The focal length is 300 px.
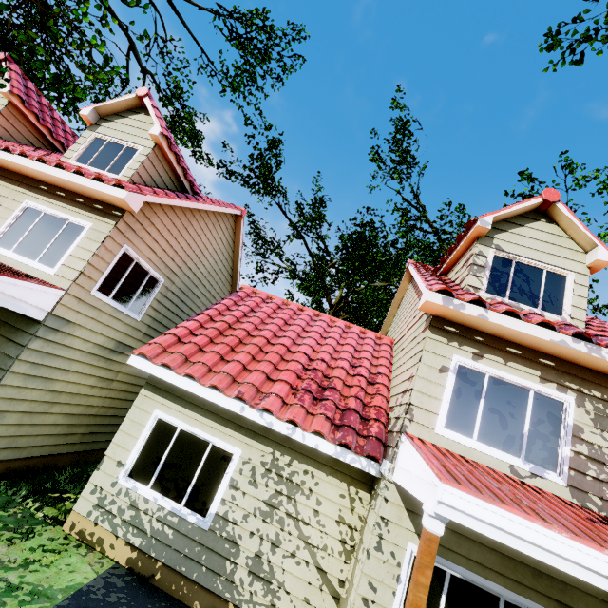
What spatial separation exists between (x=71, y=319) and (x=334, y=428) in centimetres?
608

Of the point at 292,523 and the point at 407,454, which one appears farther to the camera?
the point at 292,523

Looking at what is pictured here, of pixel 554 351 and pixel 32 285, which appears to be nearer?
pixel 554 351

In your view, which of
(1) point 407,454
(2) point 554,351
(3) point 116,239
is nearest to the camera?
(1) point 407,454

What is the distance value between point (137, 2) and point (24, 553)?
16512 millimetres

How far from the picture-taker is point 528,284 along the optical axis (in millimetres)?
5914

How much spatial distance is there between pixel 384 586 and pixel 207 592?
2995 millimetres

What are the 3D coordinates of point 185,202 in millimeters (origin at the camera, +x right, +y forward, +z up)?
(-3289, 8453, 2813)

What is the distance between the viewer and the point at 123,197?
257 inches

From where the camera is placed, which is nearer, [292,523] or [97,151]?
[292,523]

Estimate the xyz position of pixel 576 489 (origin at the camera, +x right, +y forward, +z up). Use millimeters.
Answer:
(4137, 4621, -2823)

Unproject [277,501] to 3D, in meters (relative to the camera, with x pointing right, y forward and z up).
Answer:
(-0.48, 5.53, -3.58)

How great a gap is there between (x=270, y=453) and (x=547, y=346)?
5.27 m

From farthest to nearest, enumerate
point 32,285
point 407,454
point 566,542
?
point 32,285, point 407,454, point 566,542

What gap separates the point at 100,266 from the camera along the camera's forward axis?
22.6ft

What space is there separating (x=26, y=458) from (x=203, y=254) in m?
7.04

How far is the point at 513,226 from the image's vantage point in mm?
6348

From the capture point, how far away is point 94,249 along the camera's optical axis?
667 centimetres

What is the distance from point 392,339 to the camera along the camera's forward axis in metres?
9.43

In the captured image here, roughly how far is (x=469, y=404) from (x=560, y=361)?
1.80 metres

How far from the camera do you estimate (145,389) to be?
252 inches

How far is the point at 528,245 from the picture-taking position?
6.16 m

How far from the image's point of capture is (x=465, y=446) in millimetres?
4906
